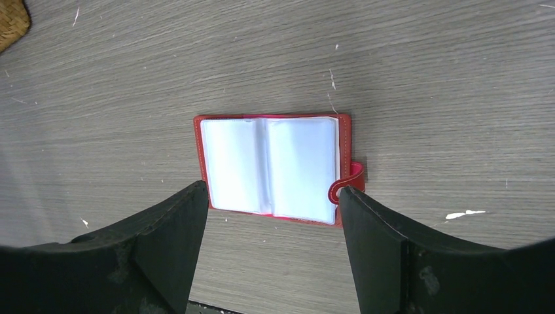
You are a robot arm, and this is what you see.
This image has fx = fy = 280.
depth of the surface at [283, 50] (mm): 243
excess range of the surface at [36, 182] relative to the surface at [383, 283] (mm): 372
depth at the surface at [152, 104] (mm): 317
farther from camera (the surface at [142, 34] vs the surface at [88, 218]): surface at [88, 218]
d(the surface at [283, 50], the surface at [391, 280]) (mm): 208
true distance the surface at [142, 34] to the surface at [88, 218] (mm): 300
